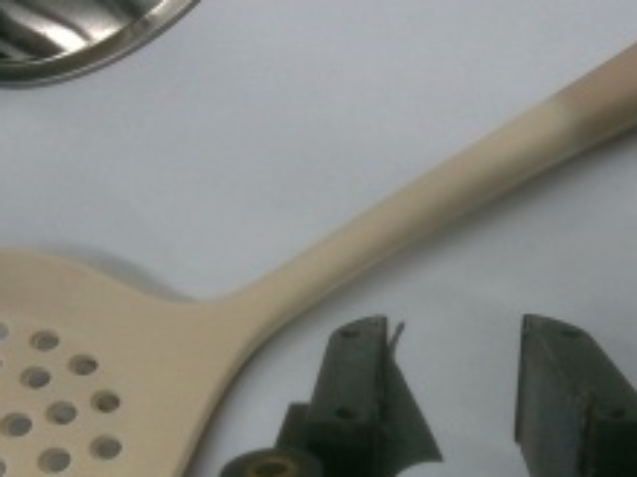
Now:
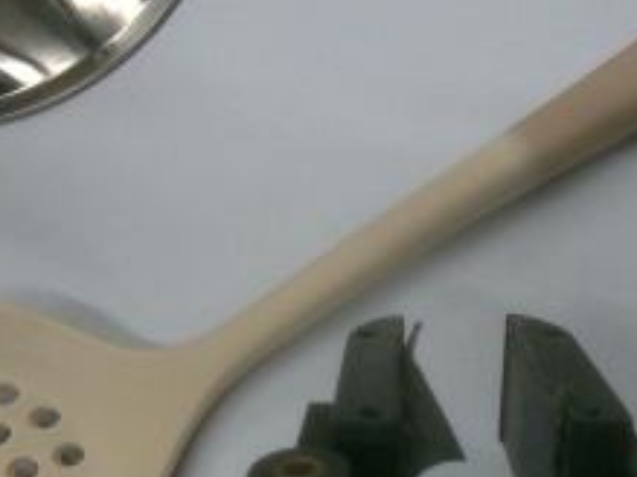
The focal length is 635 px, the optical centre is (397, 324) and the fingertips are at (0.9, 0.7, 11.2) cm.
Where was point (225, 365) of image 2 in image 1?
[260, 320]
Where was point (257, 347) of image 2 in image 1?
[293, 303]
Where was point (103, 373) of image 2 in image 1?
[141, 324]
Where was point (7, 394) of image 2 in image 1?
[48, 340]
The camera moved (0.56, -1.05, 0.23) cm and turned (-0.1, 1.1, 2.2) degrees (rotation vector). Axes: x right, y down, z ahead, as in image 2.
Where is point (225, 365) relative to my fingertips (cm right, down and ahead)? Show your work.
Match in image 1: (260, 320)
Lens distortion: small
With the camera's turn undone = (260, 320) rotated by (0.1, -1.1, -2.2) degrees = (247, 324)
Parallax in y = 324 − 365 = -41 px
Pixels from centre = 324 − 324 = 0 px
Depth = (focal length × move down − pixels from centre × move ahead) ÷ parallax = (635 × (-1.05) − 0 × 0.23) ÷ (-41) = (-666.75 − 0) ÷ (-41) = -666.75 ÷ (-41) = 16.3 cm
Right of the camera = (x − centre x) × depth ÷ focal length = (225 − 397) × 16.3 ÷ 635 = -4.4 cm
Down from the camera = (y − centre y) × depth ÷ focal length = (365 − 324) × 16.3 ÷ 635 = 1.1 cm
Offset = (right, down, depth) − fingertips = (-4.4, 1.1, 16.3) − (0.9, 0.7, 11.2) = (-5.3, 0.4, 5.1) cm
Would the fingertips close on that exact spot? no
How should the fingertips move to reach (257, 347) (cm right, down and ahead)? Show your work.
Match in image 1: (293, 303)
Lens distortion: small
With the camera's turn undone = (293, 303) rotated by (0.1, -1.1, -2.2) degrees = (280, 306)
Parallax in y = 306 − 347 = -41 px
Pixels from centre = 306 − 324 = -18 px
Depth = (focal length × move down − pixels from centre × move ahead) ÷ parallax = (635 × (-1.05) − (-18) × 0.23) ÷ (-41) = (-666.75 − (-4.14)) ÷ (-41) = -662.61 ÷ (-41) = 16.2 cm
Right of the camera = (x − centre x) × depth ÷ focal length = (257 − 397) × 16.2 ÷ 635 = -3.6 cm
Down from the camera = (y − centre y) × depth ÷ focal length = (347 − 324) × 16.2 ÷ 635 = 0.6 cm
Offset = (right, down, depth) − fingertips = (-3.6, 0.6, 16.2) − (0.9, 0.7, 11.2) = (-4.5, -0.1, 5.0) cm
Would the fingertips close on that exact spot? no
